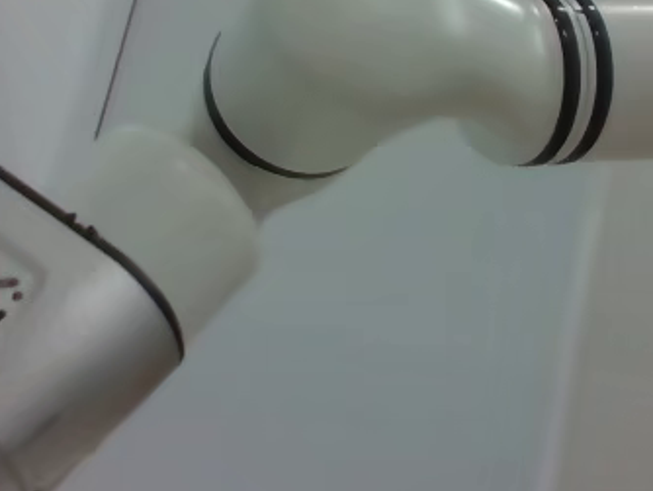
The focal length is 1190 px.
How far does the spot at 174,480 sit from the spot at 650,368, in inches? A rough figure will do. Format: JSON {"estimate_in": 37}
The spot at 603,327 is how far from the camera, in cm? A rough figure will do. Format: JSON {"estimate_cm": 165}
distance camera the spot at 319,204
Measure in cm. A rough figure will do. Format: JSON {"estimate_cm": 87}
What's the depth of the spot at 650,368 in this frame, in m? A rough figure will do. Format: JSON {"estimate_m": 1.63}
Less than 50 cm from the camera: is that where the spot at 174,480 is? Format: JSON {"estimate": false}
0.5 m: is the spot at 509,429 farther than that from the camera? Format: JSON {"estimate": true}
